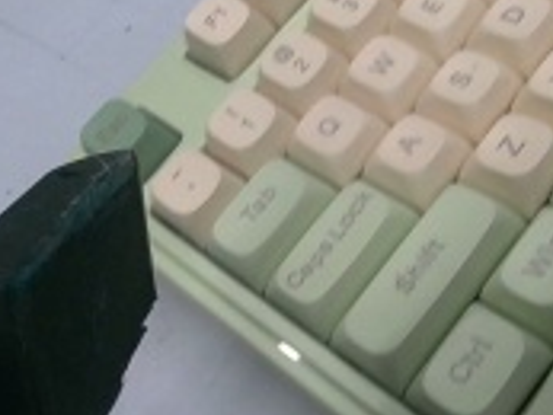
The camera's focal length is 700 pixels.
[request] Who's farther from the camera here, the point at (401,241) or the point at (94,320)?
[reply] point at (401,241)
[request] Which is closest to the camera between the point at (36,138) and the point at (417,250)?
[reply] point at (417,250)
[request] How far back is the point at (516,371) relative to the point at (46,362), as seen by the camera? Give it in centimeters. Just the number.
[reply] 3.3
